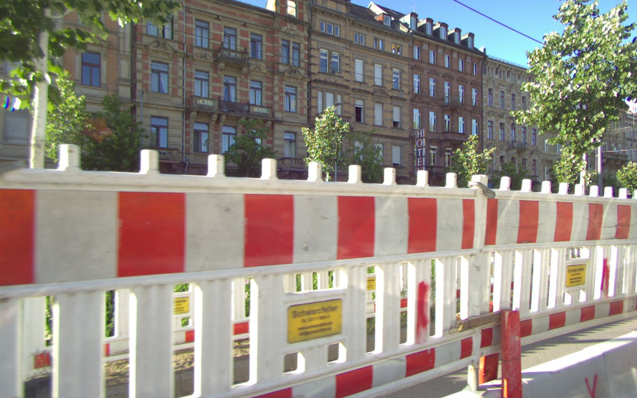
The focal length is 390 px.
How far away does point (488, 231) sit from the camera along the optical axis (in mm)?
2262

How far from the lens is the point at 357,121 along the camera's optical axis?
37074mm

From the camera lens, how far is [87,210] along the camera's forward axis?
25.5 metres

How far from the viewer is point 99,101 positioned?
2175 cm

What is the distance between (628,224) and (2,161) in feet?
95.8

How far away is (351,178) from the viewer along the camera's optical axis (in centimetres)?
3070

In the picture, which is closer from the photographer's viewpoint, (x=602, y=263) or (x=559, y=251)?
(x=559, y=251)

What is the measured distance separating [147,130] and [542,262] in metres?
28.4

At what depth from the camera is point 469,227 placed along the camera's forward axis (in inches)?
81.0

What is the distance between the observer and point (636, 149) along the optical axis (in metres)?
69.7

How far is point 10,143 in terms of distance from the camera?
23073 mm

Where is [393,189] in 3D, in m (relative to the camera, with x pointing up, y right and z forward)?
(0.89, 7.56, 39.95)

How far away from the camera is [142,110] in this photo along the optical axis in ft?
88.0

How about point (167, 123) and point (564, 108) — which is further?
point (167, 123)

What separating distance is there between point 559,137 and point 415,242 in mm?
8766

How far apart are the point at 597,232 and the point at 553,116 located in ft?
24.8

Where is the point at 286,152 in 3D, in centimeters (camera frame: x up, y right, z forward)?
(389, -280, 3366)

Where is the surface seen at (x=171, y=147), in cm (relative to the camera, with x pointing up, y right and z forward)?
(345, -1025, 2687)

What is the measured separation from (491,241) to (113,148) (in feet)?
74.1

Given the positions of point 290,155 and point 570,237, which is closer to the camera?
point 570,237

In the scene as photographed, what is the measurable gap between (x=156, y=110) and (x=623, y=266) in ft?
94.0

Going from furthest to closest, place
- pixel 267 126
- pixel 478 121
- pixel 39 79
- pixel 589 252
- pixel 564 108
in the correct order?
pixel 478 121
pixel 267 126
pixel 564 108
pixel 39 79
pixel 589 252

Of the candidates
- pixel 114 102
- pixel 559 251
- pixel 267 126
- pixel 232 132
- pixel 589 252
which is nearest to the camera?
pixel 559 251
